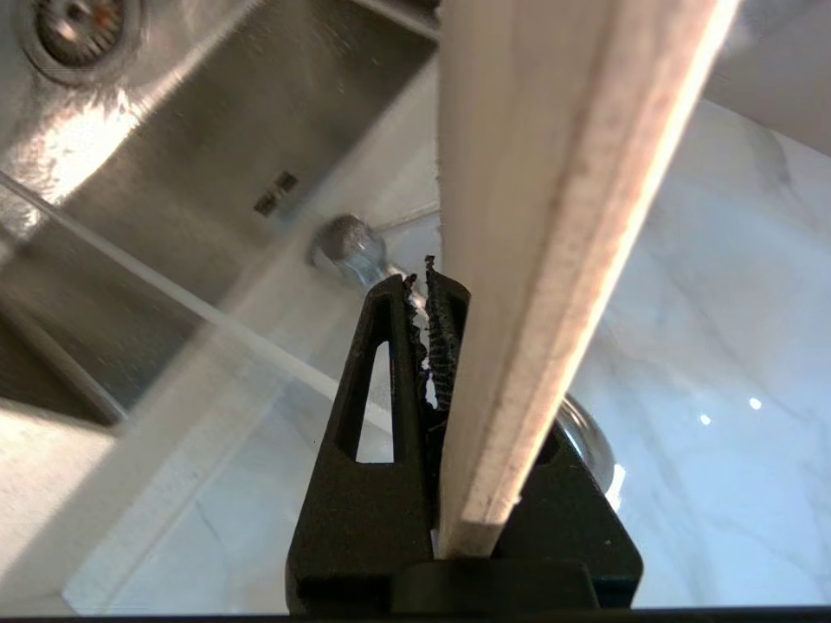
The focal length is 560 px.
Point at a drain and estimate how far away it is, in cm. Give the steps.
Location: (80, 33)
Endpoints: (21, 42), (138, 42)
Size in the image = 138 - 21 = 117 px
Physical size ≈ 10.4 cm
Depth = focal length * physical size / size in the image = 560 * 10.4 / 117 = 49.8 cm
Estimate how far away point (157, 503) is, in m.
0.55
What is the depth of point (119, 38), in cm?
50.9
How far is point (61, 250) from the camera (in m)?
0.52
